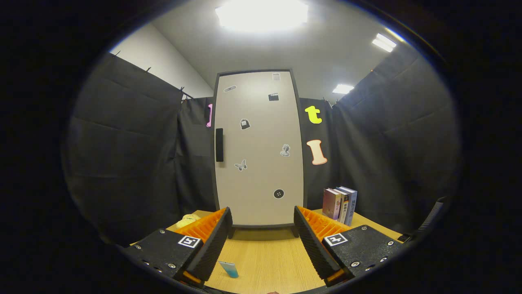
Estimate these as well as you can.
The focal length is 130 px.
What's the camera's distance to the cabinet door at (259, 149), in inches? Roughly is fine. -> About 20 in.
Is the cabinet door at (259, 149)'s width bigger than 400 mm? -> No.
